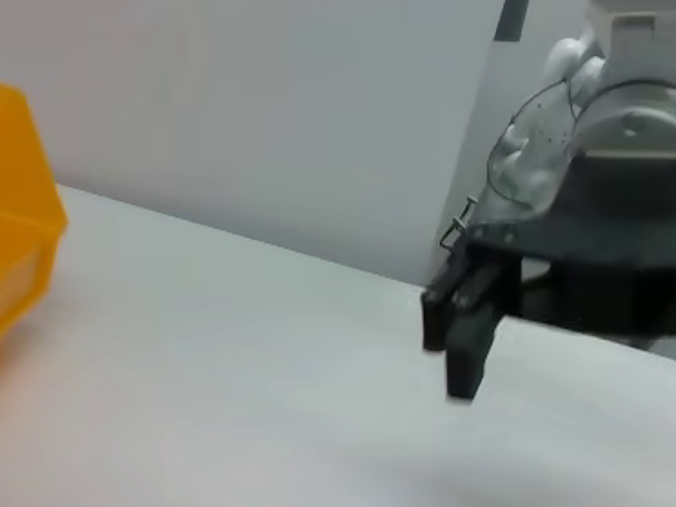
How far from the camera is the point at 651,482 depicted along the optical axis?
0.591 m

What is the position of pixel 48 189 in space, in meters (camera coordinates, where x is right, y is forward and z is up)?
(-0.143, 0.540, 0.031)

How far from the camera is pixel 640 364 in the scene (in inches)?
29.99

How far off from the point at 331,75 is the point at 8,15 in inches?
9.61

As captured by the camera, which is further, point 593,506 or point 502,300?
point 593,506

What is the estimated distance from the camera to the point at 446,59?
799 millimetres

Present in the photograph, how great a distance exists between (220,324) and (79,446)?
0.179 metres

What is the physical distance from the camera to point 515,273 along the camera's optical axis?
0.417 m

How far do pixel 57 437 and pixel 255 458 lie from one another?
0.089 meters

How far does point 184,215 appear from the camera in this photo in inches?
33.01

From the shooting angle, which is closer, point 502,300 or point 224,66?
point 502,300

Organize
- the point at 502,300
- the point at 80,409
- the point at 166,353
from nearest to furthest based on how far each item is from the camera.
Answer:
the point at 502,300 < the point at 80,409 < the point at 166,353

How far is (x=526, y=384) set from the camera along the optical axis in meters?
0.674

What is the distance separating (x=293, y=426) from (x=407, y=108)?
337mm

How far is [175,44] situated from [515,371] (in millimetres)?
342

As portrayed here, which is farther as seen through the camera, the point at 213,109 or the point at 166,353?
the point at 213,109

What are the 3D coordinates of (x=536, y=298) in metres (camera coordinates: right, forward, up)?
(0.073, 0.413, -0.016)

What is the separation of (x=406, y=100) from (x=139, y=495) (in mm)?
437

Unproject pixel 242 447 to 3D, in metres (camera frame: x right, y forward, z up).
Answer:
(-0.044, 0.509, -0.089)

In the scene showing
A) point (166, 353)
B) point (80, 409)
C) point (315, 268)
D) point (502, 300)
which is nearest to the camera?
point (502, 300)

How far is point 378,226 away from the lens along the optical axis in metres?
0.834

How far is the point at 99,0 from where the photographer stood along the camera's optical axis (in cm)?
79.9

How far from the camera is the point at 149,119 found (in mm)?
821
